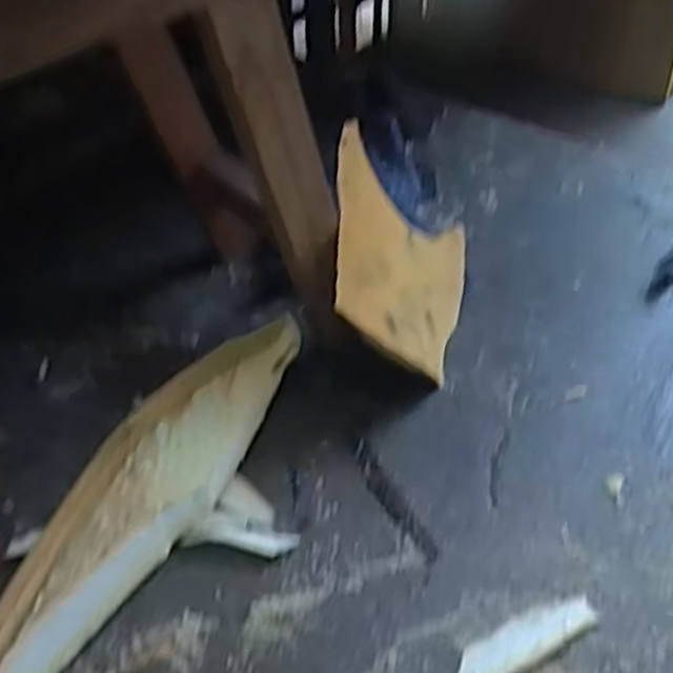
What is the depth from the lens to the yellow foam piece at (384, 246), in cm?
85.4
